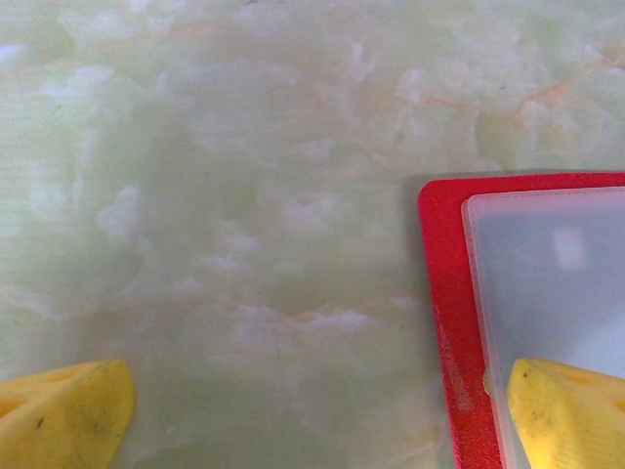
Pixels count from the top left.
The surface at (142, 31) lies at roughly 11 centimetres from the camera.
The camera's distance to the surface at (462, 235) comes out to 11 centimetres.
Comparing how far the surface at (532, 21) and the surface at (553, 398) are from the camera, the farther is the surface at (532, 21).
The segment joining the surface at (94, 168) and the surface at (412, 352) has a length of 10 centimetres.
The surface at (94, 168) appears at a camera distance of 10 centimetres.
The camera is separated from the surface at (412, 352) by 10 centimetres.
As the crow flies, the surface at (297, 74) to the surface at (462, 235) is 7 centimetres.
